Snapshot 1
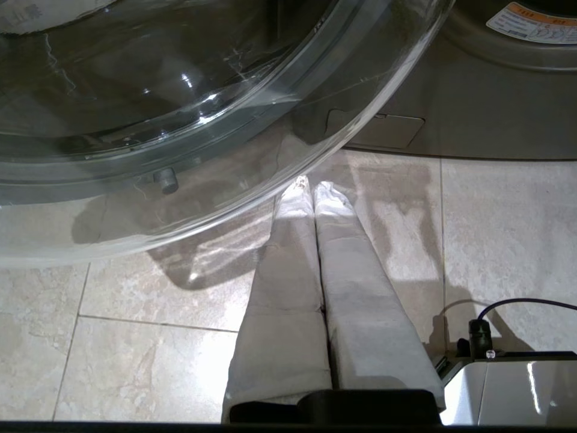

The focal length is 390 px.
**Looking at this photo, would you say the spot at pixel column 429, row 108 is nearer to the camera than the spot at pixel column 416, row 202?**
yes

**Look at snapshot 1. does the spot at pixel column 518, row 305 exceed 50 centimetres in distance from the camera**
yes

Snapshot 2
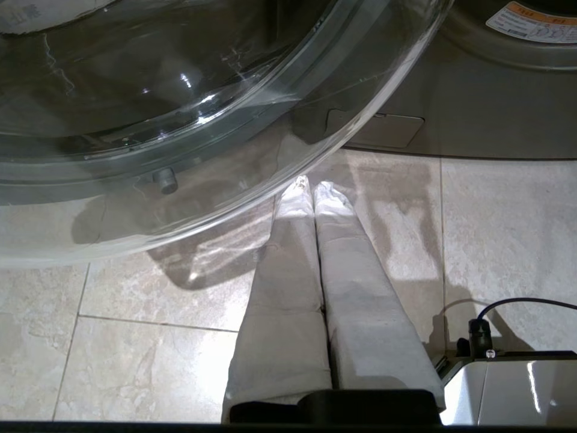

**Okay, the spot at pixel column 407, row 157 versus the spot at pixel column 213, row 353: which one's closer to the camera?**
That would be the spot at pixel column 213, row 353.

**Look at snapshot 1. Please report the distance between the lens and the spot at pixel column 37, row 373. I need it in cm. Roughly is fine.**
I'd say 66 centimetres.

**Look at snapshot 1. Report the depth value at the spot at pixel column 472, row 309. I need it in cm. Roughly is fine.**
The depth is 74 centimetres.

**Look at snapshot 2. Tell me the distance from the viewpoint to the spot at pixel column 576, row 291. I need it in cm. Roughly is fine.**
76 centimetres or so.

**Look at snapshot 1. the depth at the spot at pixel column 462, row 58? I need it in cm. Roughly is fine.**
Looks like 55 centimetres.

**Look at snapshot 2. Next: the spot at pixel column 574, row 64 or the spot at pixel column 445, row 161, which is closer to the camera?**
Going with the spot at pixel column 574, row 64.

